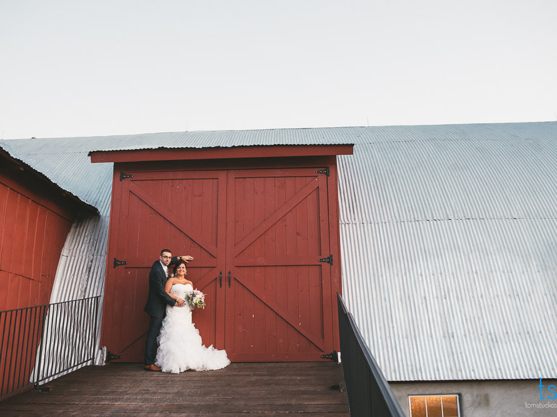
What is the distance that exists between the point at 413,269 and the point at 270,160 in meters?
3.57

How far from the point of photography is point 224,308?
799cm

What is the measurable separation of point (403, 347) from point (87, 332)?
18.7 ft

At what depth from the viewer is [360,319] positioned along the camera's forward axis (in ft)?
26.8

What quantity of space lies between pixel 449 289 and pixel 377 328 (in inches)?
64.5

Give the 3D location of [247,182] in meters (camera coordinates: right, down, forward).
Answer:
(-0.60, -0.51, 8.55)

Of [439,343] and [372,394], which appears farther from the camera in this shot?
[439,343]

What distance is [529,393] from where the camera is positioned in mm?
7410

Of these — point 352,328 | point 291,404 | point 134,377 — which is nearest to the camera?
point 352,328

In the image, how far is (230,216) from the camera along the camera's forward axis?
8356 mm

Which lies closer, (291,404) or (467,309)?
(291,404)

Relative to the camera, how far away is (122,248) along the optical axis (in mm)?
8315

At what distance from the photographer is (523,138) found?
1255 centimetres

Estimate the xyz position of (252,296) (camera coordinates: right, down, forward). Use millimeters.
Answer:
(-473, 1617, 8054)

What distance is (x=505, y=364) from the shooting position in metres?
7.50

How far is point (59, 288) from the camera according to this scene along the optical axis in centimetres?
880

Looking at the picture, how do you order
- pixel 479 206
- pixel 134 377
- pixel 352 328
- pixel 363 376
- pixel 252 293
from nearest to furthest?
pixel 363 376 < pixel 352 328 < pixel 134 377 < pixel 252 293 < pixel 479 206

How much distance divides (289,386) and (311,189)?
370 centimetres

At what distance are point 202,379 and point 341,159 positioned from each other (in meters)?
6.72

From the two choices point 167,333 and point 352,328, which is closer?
point 352,328

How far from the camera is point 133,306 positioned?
806 centimetres

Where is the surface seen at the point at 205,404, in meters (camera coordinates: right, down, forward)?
(-0.91, 2.46, 5.45)

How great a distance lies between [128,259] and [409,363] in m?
5.42
